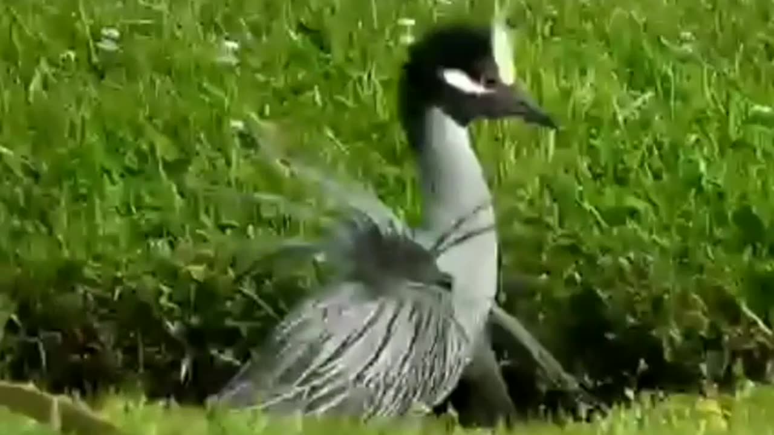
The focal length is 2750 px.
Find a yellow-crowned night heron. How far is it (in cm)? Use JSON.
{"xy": [398, 266], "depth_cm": 228.2}
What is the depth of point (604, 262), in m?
2.314
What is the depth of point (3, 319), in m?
2.283
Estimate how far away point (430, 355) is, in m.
2.279
